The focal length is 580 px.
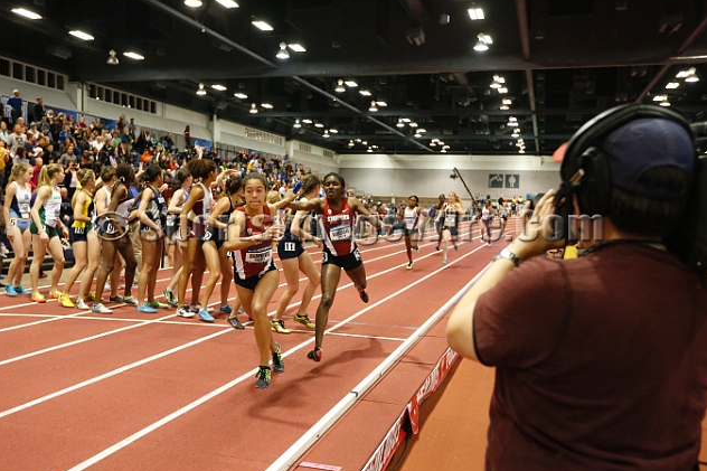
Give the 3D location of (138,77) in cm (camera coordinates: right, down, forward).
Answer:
(-786, -575, 2105)

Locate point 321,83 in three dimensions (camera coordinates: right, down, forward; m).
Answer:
(-1.46, -6.96, 26.48)

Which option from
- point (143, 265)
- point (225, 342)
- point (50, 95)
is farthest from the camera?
point (50, 95)

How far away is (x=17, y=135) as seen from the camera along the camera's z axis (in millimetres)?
14936

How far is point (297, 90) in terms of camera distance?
2773 cm

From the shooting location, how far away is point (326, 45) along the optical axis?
1760cm

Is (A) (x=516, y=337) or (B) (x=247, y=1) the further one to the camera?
(B) (x=247, y=1)

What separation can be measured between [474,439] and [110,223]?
6.56m

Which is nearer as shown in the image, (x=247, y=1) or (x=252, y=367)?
(x=252, y=367)

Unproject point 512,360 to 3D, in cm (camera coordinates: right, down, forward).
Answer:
(34, 27, 124)

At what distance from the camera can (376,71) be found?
1755cm

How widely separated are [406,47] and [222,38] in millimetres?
5255

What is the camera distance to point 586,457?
48.7 inches

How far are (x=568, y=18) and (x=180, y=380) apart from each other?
13.0m

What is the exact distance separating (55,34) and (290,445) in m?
18.1

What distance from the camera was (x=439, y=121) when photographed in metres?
38.0

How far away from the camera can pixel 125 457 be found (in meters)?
4.05

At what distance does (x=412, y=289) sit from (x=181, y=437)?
8099 millimetres

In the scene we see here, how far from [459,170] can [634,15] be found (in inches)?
1643

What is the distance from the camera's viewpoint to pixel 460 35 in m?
16.2

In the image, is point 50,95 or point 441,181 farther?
point 441,181

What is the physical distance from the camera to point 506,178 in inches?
2145

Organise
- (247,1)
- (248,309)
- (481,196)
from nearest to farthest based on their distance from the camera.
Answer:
1. (248,309)
2. (247,1)
3. (481,196)
